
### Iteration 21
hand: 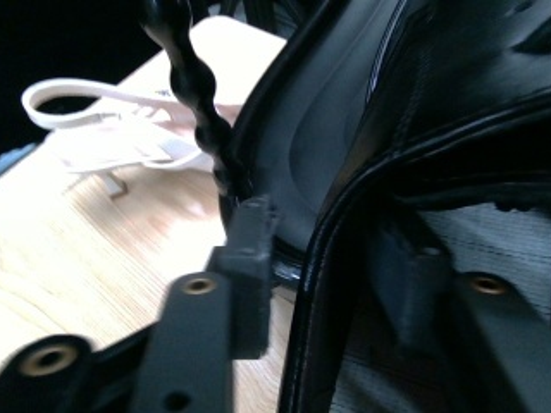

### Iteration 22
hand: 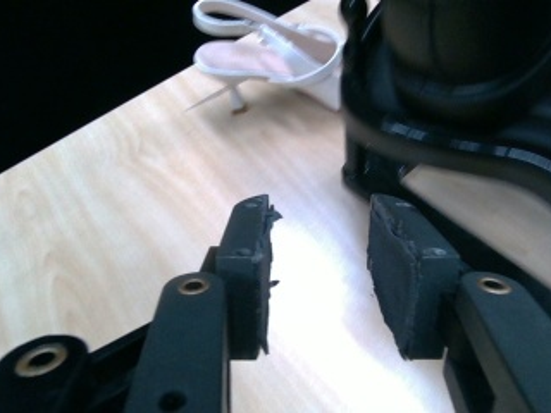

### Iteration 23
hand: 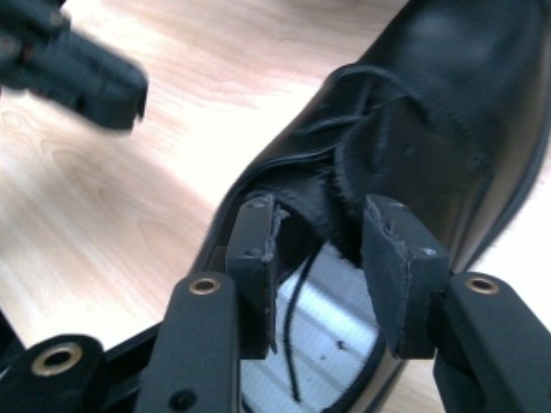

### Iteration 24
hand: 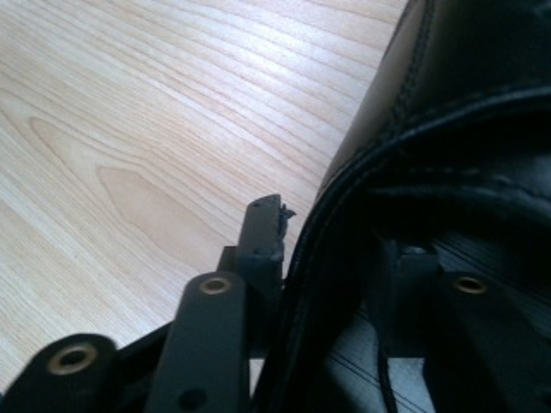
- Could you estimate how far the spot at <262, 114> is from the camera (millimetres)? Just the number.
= 168
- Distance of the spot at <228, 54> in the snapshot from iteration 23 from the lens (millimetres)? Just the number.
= 312
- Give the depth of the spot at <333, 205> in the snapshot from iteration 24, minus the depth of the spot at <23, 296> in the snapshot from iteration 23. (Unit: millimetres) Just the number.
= -246
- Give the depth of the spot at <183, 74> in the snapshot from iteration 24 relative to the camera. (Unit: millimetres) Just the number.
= 185
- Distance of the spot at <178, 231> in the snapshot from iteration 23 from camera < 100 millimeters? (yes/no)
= No.
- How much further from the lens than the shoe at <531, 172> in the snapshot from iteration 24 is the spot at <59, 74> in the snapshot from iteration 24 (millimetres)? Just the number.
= 161
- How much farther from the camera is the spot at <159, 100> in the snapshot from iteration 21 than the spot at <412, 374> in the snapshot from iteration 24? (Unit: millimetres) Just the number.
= 166
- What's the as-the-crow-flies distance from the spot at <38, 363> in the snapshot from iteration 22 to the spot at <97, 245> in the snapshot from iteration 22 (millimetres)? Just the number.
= 299
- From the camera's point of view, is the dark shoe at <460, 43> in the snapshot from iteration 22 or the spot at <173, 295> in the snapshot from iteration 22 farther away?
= dark shoe at <460, 43> in the snapshot from iteration 22
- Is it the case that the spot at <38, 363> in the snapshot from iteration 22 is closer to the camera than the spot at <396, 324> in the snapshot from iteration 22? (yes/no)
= Yes.
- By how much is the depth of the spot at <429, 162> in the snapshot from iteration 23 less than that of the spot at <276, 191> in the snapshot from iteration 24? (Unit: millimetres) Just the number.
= 40
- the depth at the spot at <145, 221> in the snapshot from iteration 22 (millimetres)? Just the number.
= 336
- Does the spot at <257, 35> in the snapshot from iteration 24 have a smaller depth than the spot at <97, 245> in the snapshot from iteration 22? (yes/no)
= Yes.
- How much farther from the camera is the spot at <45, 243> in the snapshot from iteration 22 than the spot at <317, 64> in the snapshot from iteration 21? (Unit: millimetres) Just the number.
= 155
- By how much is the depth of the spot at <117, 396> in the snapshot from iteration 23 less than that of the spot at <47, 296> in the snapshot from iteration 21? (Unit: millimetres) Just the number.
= 237
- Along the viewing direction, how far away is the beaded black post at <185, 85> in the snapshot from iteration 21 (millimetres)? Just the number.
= 133
